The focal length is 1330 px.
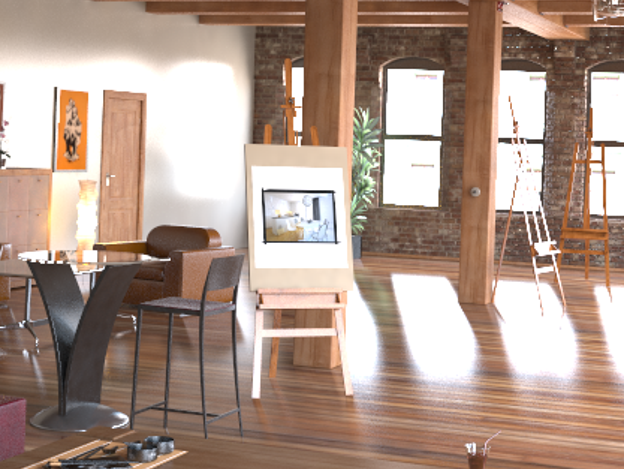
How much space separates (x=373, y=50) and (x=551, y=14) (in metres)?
4.45

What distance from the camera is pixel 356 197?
18451mm

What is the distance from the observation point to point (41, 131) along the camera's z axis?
1446cm

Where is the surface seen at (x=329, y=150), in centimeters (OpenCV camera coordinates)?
(12, -55, 870)

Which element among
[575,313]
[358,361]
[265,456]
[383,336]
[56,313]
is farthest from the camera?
[575,313]

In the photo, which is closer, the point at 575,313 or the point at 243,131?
the point at 575,313

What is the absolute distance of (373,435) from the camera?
7.35 m

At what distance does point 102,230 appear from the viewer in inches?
621

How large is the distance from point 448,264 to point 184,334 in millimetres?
7678

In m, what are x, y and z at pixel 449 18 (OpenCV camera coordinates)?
(1.73, -2.71, 16.47)

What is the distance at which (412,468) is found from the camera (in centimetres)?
434

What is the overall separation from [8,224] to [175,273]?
2.27 meters

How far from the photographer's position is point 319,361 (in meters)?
9.43

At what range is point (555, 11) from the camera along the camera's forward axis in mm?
14505

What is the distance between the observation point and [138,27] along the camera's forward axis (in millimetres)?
16272

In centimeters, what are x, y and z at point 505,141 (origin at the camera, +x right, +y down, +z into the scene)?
(269, -130, 1838)

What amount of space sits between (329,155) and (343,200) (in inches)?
12.2

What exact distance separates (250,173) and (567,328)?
449 cm

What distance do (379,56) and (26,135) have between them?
247 inches

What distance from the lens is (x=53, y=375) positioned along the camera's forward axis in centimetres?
885

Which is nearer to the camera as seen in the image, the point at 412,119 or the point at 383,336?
the point at 383,336

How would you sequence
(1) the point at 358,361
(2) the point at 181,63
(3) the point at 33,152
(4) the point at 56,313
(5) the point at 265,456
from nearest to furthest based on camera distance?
(5) the point at 265,456 → (4) the point at 56,313 → (1) the point at 358,361 → (3) the point at 33,152 → (2) the point at 181,63

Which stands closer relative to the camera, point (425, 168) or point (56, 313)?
point (56, 313)
